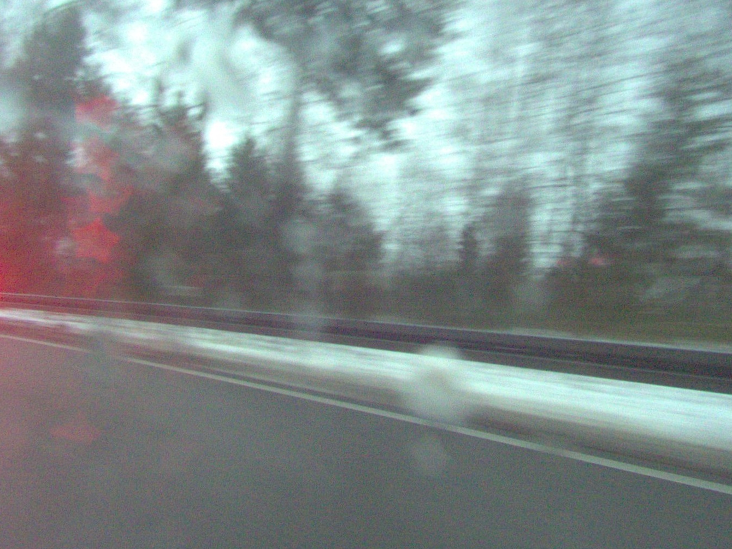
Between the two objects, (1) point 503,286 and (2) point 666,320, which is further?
(1) point 503,286

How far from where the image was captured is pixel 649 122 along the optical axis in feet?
30.6

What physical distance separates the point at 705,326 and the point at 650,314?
110 centimetres

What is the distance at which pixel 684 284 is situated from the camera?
14702mm

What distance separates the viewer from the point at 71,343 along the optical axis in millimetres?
9684

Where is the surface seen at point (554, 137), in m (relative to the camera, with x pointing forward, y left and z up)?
(10.39, -3.56, 2.53)

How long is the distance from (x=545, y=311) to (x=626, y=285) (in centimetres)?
121

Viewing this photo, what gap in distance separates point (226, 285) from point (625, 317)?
869 centimetres

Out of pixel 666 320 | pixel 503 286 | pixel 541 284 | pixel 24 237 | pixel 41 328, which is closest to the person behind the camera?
pixel 666 320

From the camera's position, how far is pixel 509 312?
9029 millimetres

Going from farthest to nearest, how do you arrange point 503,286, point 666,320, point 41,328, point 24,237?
point 24,237, point 41,328, point 503,286, point 666,320

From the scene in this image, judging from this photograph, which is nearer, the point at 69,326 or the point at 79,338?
the point at 79,338

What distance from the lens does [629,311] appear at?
26.5ft

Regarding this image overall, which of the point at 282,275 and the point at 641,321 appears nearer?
the point at 641,321

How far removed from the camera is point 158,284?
16102 millimetres

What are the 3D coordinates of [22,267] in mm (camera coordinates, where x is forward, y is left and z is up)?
(20985, 13559, 257)

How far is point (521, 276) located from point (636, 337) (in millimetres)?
2271

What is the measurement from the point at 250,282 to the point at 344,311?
445cm

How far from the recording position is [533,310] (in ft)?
28.9

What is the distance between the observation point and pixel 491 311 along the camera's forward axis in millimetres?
8655

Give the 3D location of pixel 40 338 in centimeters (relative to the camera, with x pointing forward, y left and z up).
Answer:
(1038, 632, -120)

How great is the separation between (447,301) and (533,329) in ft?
6.18

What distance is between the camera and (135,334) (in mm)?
10182
